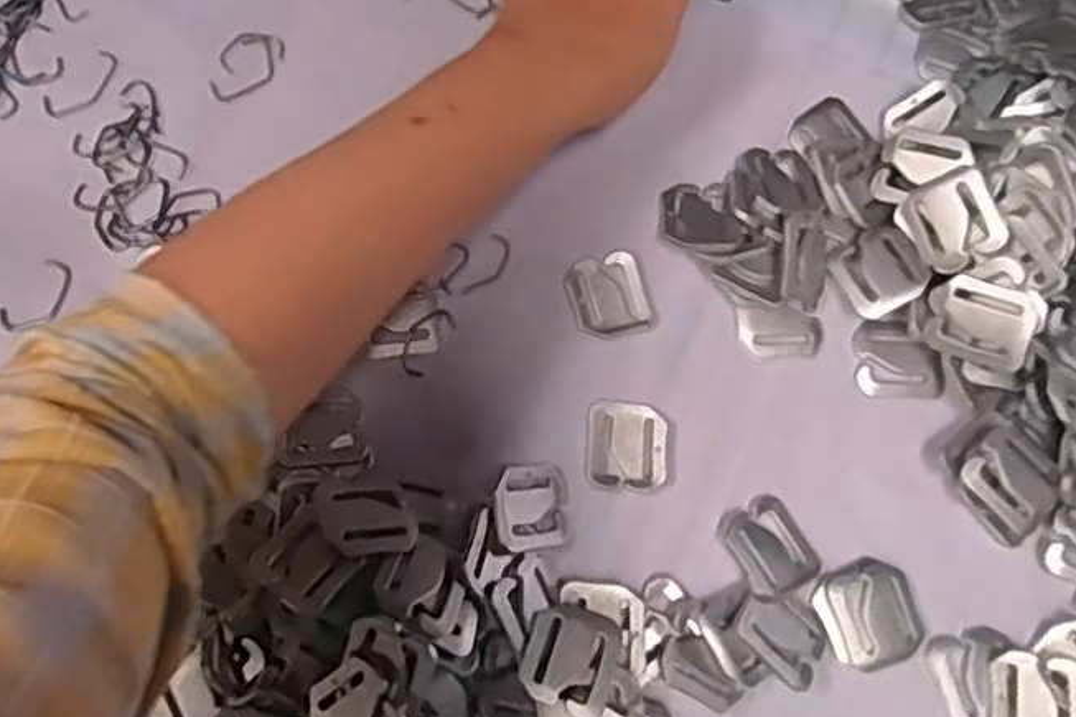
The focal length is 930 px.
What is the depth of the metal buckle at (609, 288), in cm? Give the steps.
Edges: (592, 257), (615, 336)
True size ≈ 3.8 cm
Size in pixels = √((615 − 592)² + (336 − 257)²) = 82 px
Distance from the camera = focal length × true size / size in pixels = 930 × 3.8 / 82 = 43.1 cm
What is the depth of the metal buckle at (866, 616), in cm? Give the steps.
Edges: (847, 564), (888, 667)
True size ≈ 4.7 cm
Size in pixels = √((888 − 847)² + (667 − 564)²) = 111 px
Distance from the camera = focal length × true size / size in pixels = 930 × 4.7 / 111 = 39.4 cm
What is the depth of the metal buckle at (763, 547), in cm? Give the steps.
Edges: (745, 507), (795, 591)
True size ≈ 4.2 cm
Size in pixels = √((795 − 745)² + (591 − 507)²) = 98 px
Distance from the camera = focal length × true size / size in pixels = 930 × 4.2 / 98 = 39.9 cm
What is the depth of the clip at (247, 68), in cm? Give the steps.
Edges: (217, 58), (284, 58)
True size ≈ 3.3 cm
Size in pixels = 284 − 217 = 67 px
Distance from the camera = focal length × true size / size in pixels = 930 × 3.3 / 67 = 45.8 cm
